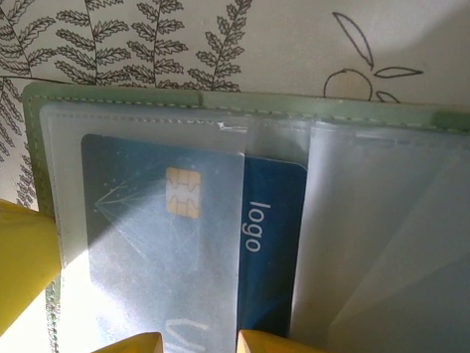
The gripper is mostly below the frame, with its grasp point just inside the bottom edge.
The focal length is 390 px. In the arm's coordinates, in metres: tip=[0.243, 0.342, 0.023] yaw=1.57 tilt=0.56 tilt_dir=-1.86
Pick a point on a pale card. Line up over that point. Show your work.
Pale card: at (145, 223)
Spot straight below the gripper: (216, 334)
Offset right in the image ~ -0.020 m
Offset up in the image ~ 0.027 m
Image right, in the arm's axes = (cos(yaw), sin(yaw)) = (cos(1.57), sin(1.57)) = (0.001, 1.000)
Image up, in the arm's axes = (-sin(yaw), cos(yaw)) = (-1.000, 0.001)
Move = offset right * image right + offset up * image up = -0.020 * (0.001, 1.000) + 0.027 * (-1.000, 0.001) = (-0.027, -0.020) m
New position = tip + move = (0.243, 0.342) + (-0.027, -0.020) = (0.216, 0.322) m
Distance to move = sqrt((-0.027)**2 + (-0.020)**2) = 0.034 m
Lined up before moving (within 0.02 m)? 0.034 >= 0.02, so no
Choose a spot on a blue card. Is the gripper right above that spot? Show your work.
Blue card: at (269, 233)
Spot straight below the gripper: (216, 334)
Offset right in the image ~ 0.014 m
Offset up in the image ~ 0.030 m
Image right, in the arm's axes = (cos(yaw), sin(yaw)) = (cos(1.57), sin(1.57)) = (0.001, 1.000)
Image up, in the arm's axes = (-sin(yaw), cos(yaw)) = (-1.000, 0.001)
Move = offset right * image right + offset up * image up = 0.014 * (0.001, 1.000) + 0.030 * (-1.000, 0.001) = (-0.030, 0.014) m
New position = tip + move = (0.243, 0.342) + (-0.030, 0.014) = (0.213, 0.356) m
Distance to move = sqrt((-0.030)**2 + 0.014**2) = 0.033 m
Lined up (within 0.02 m)? 0.033 >= 0.02, so no
